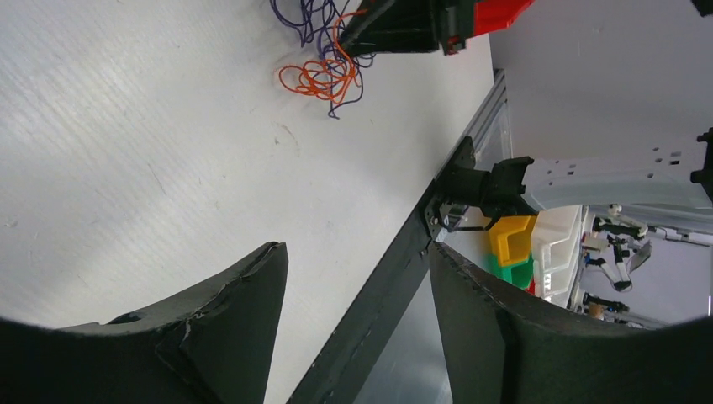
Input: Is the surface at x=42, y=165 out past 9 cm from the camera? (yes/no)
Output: Yes.
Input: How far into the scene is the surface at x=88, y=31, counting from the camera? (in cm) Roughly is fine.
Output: 21
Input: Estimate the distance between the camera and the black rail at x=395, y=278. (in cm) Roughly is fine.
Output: 54
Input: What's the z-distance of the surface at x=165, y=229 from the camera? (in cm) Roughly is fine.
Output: 26
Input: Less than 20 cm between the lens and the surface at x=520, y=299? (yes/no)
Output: Yes.
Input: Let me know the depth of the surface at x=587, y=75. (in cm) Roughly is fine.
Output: 68
